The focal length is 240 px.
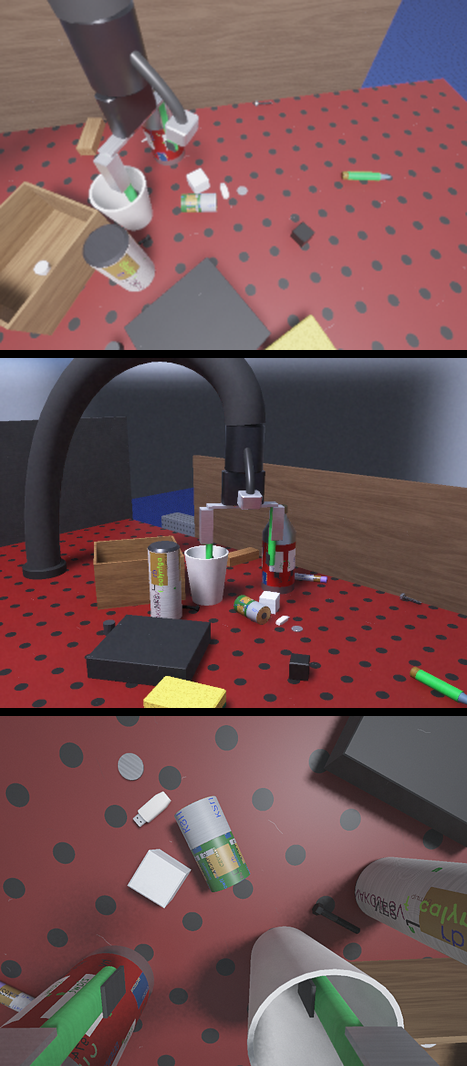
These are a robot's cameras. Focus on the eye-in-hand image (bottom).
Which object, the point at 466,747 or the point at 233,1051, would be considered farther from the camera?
the point at 233,1051

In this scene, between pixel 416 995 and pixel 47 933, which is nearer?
pixel 416 995

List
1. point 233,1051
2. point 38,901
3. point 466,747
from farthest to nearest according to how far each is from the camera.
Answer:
point 233,1051
point 38,901
point 466,747

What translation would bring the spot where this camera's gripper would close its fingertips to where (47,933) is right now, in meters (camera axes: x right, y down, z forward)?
(-0.145, -0.016, 0.061)

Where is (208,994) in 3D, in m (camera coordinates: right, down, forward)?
(-0.023, 0.095, 0.220)

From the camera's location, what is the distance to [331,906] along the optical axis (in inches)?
8.17

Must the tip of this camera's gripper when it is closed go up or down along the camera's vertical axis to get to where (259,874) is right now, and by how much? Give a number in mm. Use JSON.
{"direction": "up", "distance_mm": 66}

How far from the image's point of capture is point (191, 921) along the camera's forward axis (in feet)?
0.674

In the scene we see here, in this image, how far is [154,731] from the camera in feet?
0.576

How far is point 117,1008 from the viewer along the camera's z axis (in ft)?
0.499

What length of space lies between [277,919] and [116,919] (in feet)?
0.448

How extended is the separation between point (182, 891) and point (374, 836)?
164mm

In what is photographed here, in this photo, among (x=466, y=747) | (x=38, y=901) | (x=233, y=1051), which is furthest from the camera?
(x=233, y=1051)

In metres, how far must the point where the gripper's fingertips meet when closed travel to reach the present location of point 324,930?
0.117

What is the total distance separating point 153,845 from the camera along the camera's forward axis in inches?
7.55

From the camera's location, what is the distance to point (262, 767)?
0.601 feet

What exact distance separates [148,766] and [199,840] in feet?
0.246

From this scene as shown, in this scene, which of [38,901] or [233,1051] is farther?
[233,1051]

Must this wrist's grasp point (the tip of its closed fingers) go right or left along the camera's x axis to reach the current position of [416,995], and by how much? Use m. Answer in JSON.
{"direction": "right", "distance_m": 0.143}

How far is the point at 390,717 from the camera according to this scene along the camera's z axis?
15.0cm

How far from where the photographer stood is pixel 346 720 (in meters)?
0.179

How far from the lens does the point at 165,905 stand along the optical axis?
172 millimetres

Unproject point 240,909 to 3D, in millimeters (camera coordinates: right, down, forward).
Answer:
(6, 16, 205)

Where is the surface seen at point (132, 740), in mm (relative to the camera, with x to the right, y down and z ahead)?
(-75, -111, 176)

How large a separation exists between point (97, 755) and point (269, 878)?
16.1cm

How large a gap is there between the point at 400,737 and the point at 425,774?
0.030 m

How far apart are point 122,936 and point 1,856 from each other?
11.2 cm
